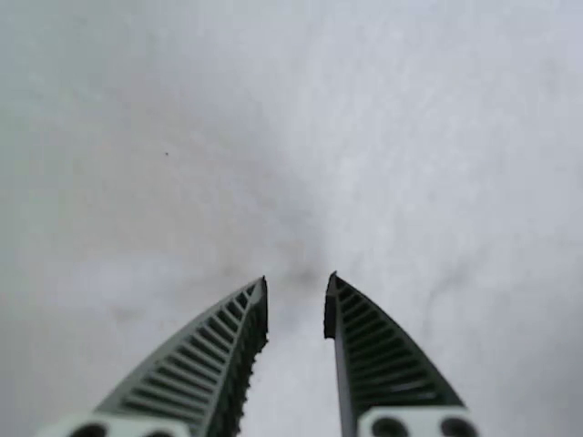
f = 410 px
Q1. What depth would a depth sensor at the camera report for the surface at (72, 85)? A rough figure will do.
A1. 12 centimetres

Q2. Would you say the surface at (158, 254) sits under 20 centimetres away from the camera? Answer yes or no.
A2. yes

Q3. Depth to the surface at (580, 283), please. A rough figure will do.
A3. 13 centimetres

Q4. What is the distance between the camera and the surface at (27, 269)? A rough figure will do.
A4. 13 centimetres

Q5. What's the spatial distance between the surface at (27, 269) and the surface at (158, 254)? A rough figure will do.
A5. 4 centimetres

